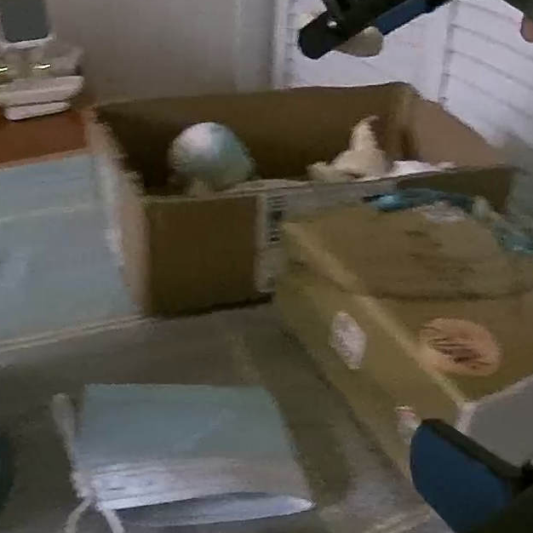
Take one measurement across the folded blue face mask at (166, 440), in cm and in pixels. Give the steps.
True span ≈ 5.4 cm
Edge pixels: (150, 384), (190, 524)
Span in pixels = √((190 - 150)² + (524 - 384)²) = 146 px
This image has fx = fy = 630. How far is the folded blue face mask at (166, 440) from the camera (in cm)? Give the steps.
Depth = focal length · true span / span in pixels = 630 · 5.4 / 146 = 23.3 cm
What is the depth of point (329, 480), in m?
0.23
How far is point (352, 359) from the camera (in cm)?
25.1
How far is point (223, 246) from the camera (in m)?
0.30
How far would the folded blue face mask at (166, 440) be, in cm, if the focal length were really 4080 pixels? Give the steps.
Depth = focal length · true span / span in pixels = 4080 · 5.4 / 146 = 150.9 cm
